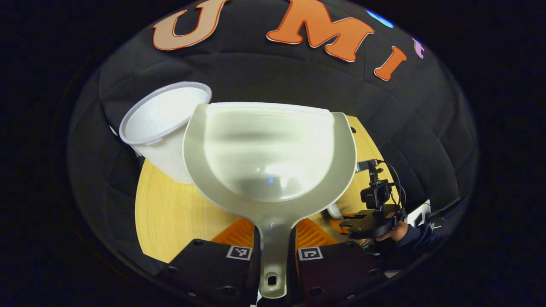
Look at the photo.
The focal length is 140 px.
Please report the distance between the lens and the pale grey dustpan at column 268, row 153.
About 15.9 cm.
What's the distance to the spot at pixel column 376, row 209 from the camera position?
About 20.7 cm.
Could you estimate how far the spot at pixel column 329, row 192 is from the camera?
About 12.9 cm.
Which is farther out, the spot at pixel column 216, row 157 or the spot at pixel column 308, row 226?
The spot at pixel column 216, row 157.
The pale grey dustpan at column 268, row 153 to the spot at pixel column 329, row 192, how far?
About 8.5 cm.
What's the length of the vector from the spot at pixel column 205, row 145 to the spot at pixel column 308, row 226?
About 14.6 cm.
